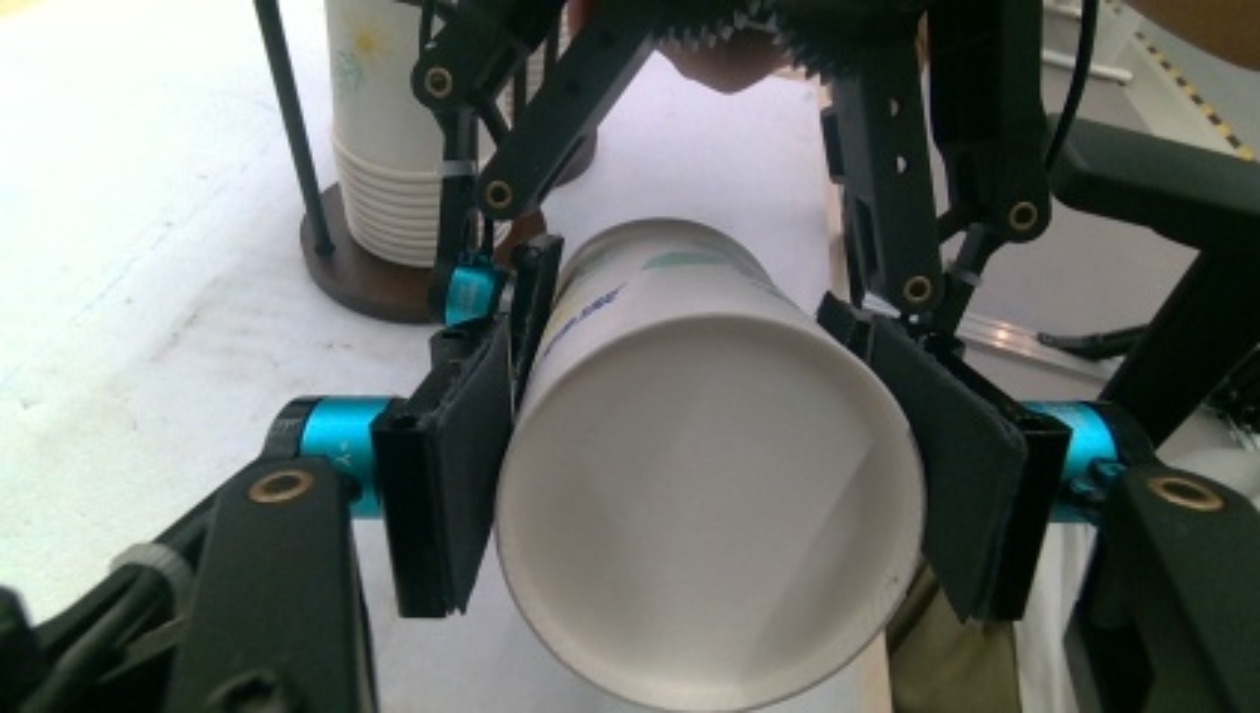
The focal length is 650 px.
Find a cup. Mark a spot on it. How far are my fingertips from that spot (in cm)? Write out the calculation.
Where the fingertips would meet: at (685, 398), depth ≈ 11.4 cm
Cup: at (711, 506), depth ≈ 7.8 cm
Ahead = object depth - fingertip depth = 7.8 - 11.4 = -3.6 cm
Right of the fingertips ≈ 0.0 cm
Down from the fingertips ≈ 1.1 cm
Total distance = sqrt(ahead^2 + right^2 + down^2) = sqrt((-3.6)^2 + 0.0^2 + 1.1^2) = 3.8 cm
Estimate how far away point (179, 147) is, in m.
0.33
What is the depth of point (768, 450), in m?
0.08
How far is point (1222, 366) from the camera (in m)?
0.39
